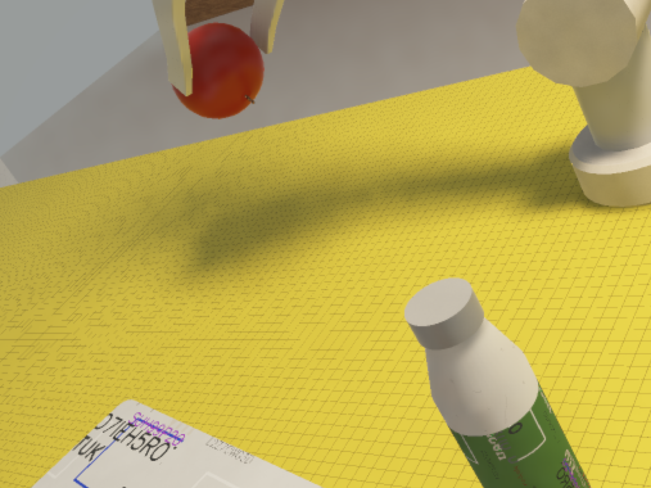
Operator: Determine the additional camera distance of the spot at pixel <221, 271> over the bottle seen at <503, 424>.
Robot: about 18.5 in
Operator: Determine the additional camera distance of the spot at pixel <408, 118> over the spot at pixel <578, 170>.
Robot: about 12.1 in
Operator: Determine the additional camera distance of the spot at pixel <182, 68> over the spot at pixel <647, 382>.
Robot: about 8.6 in
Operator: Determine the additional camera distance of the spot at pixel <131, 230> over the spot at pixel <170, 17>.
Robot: about 16.3 in
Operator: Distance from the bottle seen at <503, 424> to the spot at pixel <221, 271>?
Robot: about 19.8 in
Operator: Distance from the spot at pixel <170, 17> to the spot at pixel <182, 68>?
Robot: about 2.2 in
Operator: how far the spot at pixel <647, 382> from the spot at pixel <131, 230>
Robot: about 28.1 in
